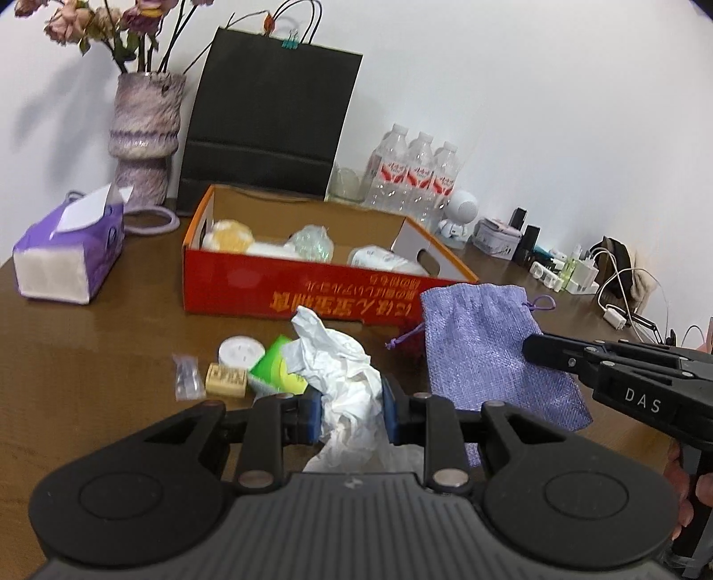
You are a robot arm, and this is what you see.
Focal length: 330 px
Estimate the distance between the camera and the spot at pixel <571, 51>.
59.3 centimetres
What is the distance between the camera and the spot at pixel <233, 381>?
23.7 centimetres
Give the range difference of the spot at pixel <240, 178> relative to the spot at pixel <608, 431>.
20.5 centimetres
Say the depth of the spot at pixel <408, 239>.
55.1 centimetres
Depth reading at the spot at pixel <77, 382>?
18.9 centimetres
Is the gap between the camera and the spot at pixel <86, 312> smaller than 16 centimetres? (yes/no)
No
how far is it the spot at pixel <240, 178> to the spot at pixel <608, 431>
66.6 centimetres
